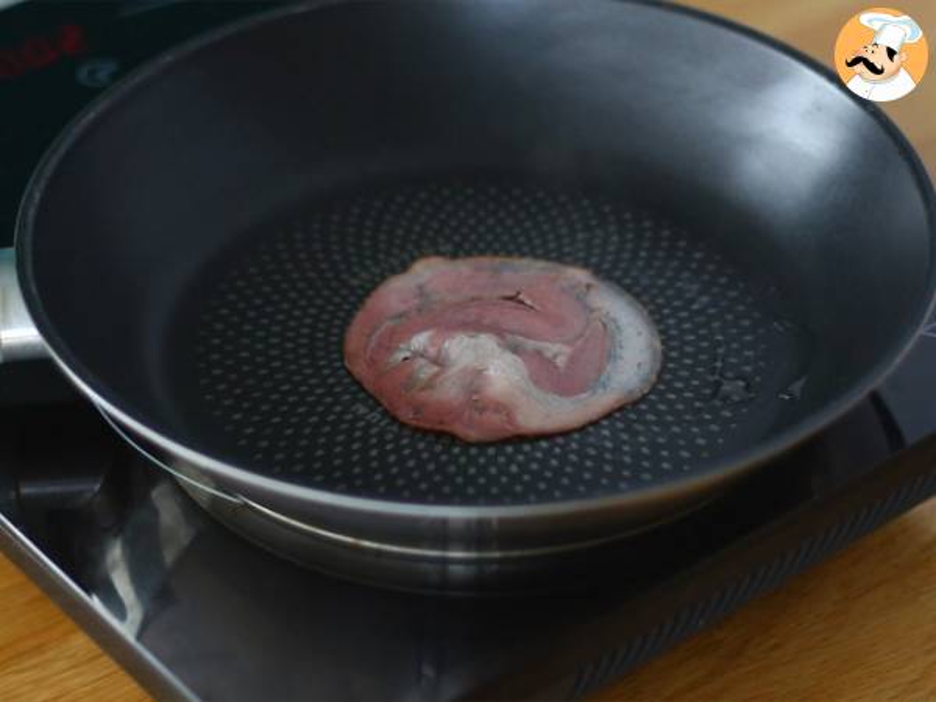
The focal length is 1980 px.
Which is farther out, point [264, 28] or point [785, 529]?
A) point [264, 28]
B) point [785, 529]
A
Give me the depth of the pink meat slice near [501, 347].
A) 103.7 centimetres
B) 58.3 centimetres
B
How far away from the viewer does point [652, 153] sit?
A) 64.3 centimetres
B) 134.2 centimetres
A
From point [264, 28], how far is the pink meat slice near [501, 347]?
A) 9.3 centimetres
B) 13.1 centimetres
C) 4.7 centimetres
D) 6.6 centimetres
B
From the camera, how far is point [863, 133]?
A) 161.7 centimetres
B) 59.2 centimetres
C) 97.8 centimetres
B
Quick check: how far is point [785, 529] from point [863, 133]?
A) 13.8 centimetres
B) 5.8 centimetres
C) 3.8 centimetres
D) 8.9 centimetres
A
